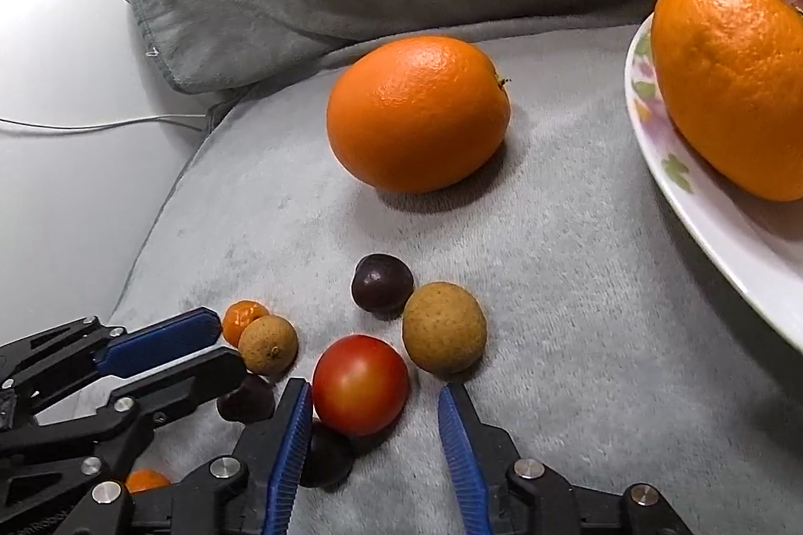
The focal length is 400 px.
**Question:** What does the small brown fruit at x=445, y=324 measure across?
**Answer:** about 2.5 cm

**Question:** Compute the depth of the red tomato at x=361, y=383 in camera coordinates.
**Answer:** about 11.9 cm

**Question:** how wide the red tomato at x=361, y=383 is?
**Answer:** about 3.1 cm

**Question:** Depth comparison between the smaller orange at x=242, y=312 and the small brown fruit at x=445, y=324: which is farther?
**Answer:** the smaller orange

